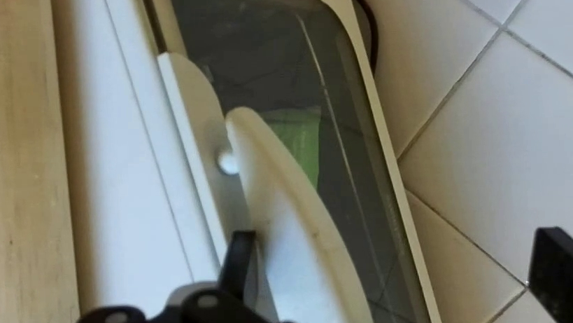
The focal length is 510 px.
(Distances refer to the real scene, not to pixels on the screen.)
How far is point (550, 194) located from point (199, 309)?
0.25m

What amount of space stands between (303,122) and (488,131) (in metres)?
0.12

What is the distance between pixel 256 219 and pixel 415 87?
7.99 inches

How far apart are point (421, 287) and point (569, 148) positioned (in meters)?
0.12

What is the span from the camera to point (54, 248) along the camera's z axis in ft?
0.53

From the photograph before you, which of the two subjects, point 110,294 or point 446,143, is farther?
point 446,143

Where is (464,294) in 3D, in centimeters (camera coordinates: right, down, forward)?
(11.6, 8.6, 32.6)

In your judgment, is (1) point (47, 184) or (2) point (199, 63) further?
(2) point (199, 63)

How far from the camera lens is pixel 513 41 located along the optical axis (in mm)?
293

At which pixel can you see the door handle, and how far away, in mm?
(303,221), 148 mm

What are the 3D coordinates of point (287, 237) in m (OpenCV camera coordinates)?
(0.000, 0.022, 0.149)

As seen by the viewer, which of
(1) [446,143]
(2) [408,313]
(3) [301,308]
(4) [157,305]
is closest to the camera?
(3) [301,308]

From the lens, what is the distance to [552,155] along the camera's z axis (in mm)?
291

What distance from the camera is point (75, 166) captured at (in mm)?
184

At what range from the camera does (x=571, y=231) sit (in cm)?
29.2

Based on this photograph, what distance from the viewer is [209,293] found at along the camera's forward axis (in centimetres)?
11.5

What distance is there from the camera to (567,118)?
0.28 metres

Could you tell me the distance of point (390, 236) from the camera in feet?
0.95

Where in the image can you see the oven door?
(267,46)
